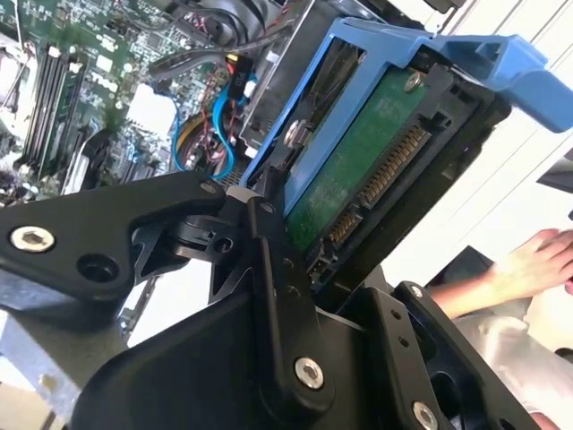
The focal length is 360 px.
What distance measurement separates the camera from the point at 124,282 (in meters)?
0.067

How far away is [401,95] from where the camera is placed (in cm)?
10.1

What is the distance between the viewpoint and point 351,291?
11.1cm

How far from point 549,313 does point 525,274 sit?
372 millimetres

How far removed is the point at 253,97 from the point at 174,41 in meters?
0.139

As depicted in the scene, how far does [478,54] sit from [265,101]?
0.578ft

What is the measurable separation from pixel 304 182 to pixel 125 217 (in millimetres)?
67

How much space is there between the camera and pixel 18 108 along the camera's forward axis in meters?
0.377

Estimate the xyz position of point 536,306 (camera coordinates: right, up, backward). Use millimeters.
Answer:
(617, -229, -861)

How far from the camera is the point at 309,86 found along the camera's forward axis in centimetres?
17.4

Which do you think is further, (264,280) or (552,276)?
(552,276)

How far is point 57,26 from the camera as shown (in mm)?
339

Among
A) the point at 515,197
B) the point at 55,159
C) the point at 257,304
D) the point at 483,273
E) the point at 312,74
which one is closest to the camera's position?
the point at 257,304

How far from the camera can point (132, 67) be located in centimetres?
35.7

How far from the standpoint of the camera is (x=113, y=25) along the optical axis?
1.109 ft

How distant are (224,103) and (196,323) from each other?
0.243 metres

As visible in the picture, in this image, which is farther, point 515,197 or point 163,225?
point 515,197

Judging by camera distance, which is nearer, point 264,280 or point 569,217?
point 264,280

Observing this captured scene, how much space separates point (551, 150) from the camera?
42.6 cm

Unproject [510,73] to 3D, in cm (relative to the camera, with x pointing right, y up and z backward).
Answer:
(5.0, 3.1, -7.8)

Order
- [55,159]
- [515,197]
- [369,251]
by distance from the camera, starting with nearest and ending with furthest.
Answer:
[369,251], [55,159], [515,197]

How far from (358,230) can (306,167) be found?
1.65 inches

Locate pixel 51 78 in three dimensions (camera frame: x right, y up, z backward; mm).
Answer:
(-233, 134, -349)
